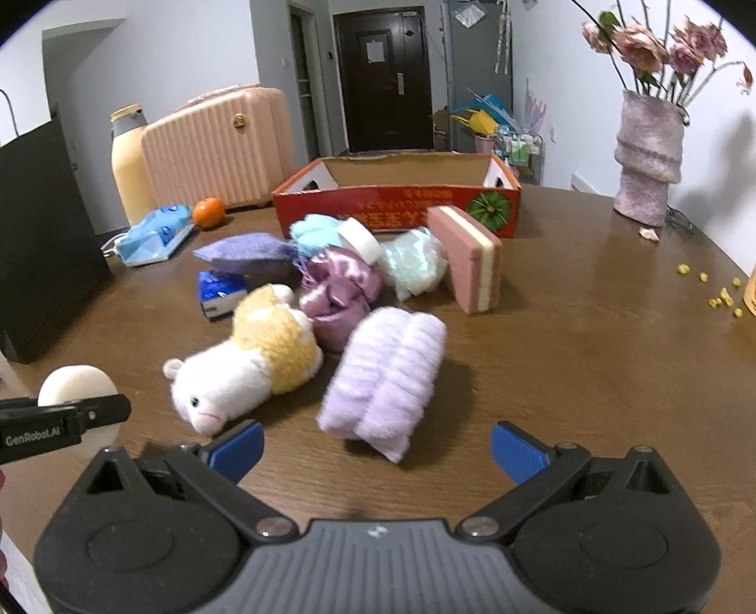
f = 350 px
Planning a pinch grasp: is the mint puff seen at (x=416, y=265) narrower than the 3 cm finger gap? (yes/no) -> no
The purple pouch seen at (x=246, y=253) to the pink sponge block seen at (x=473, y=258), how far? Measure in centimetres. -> 21.9 cm
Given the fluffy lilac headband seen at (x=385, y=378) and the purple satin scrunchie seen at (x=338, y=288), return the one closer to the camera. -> the fluffy lilac headband
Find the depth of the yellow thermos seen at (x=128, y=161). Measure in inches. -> 22.2 in
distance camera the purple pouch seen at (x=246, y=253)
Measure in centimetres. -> 33.1 cm
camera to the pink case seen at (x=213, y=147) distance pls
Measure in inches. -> 21.0 in
